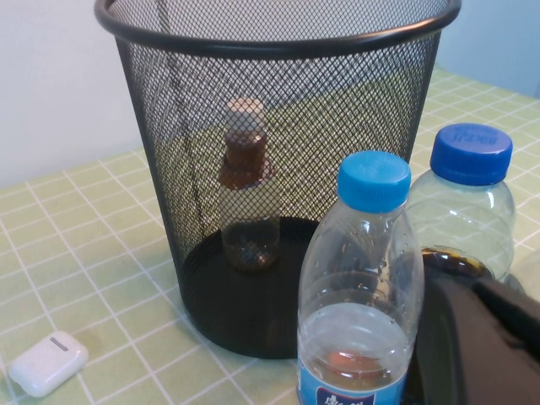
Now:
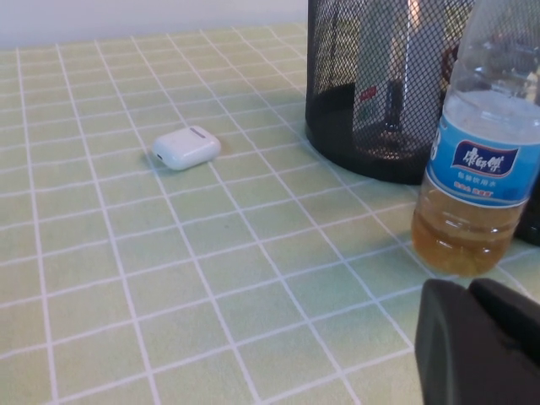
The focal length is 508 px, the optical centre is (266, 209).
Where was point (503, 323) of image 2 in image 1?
on the gripper
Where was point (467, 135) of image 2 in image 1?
[322, 383]
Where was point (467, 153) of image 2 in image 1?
[327, 399]
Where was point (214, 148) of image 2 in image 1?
[81, 358]
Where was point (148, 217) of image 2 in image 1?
out of view
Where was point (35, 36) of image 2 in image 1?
out of view
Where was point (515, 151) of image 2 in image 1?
[372, 396]
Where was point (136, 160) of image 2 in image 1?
out of view
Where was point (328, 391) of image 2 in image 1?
out of view
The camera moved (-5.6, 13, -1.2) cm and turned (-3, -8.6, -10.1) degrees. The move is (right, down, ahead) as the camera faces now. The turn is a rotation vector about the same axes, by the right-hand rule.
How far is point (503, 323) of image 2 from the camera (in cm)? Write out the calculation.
In image 1: it moves with the camera, so can't triangulate
Estimated depth ≈ 8.8 cm
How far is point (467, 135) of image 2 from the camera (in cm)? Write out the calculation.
In image 1: (322, 383)
Lens distortion: small
Without the rotation = (322, 383) rotated by (3, 8.6, 10.1) degrees = (369, 371)
Parallax in y = 371 − 135 = 236 px
Pixels from centre = 371 − 209 = 162 px
Depth = (focal length × move down − pixels from centre × move ahead) / parallax = (508 × 13 − 162 × (-1.2)) / 236 = (6604 − (-194.4)) / 236 = 6798.4 / 236 = 28.8 cm
